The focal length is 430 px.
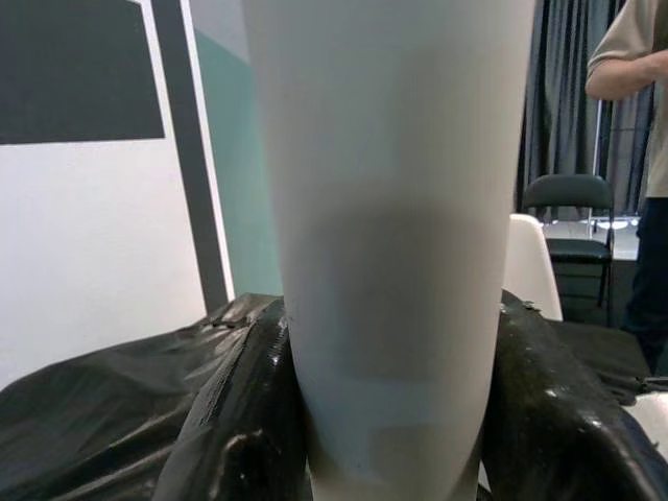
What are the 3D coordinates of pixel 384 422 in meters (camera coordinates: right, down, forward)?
(0.007, 0.025, 0.062)

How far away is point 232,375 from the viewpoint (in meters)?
0.062

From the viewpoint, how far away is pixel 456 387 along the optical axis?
6.1 centimetres

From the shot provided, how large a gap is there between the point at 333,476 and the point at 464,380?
27mm

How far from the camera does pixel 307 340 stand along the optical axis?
0.061m

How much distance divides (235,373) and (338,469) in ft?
0.078

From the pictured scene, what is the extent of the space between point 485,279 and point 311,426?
0.036m

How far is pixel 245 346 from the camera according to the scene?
66 mm

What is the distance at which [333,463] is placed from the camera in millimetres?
68

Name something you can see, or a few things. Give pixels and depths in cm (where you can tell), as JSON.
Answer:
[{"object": "leg", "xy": [391, 239], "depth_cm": 5.3}, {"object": "chair", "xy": [569, 198]}]

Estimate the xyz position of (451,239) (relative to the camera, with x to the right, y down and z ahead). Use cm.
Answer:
(1.4, -0.2, 5.4)

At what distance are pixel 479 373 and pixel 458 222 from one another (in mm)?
24

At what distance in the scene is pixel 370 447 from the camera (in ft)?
0.211

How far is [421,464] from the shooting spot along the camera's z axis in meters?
0.065

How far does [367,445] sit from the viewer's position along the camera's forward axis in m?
0.064
